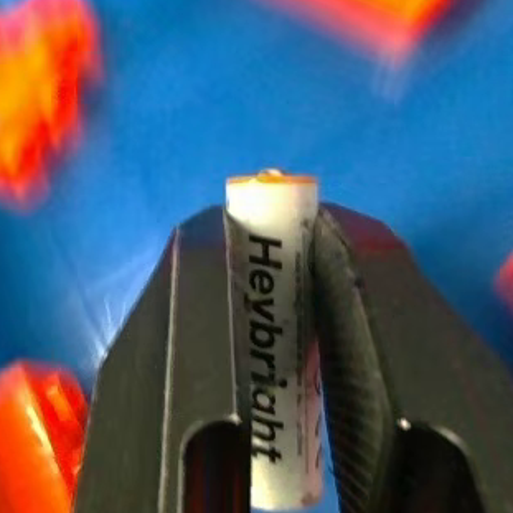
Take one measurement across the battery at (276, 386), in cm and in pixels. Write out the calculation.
True size: about 4.9 cm
Edge pixels: (271, 170), (279, 510)
Apparent size = sqrt((279 - 271)^2 + (510 - 170)^2) = 340 px
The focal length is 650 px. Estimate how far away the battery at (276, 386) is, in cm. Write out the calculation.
Depth = focal length * true size / apparent size = 650 * 4.9 / 340 = 9.4 cm
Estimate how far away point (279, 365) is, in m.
0.087
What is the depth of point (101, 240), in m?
0.172
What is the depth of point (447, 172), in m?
0.143
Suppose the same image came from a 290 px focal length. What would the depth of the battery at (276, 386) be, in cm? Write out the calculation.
Depth = focal length * true size / apparent size = 290 * 4.9 / 340 = 4.2 cm
